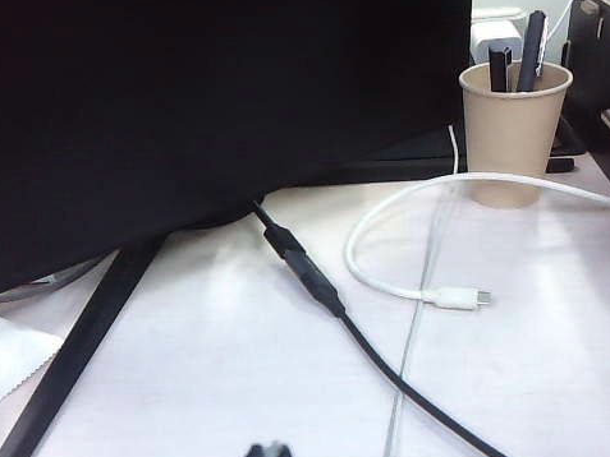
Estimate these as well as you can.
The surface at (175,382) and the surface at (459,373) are 5.9 inches apart.
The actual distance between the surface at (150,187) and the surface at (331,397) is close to 6.3 inches.
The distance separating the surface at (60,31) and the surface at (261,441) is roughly 8.6 inches.
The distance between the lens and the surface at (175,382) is 12.4 inches.
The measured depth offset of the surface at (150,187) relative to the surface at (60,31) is 2.4 inches.
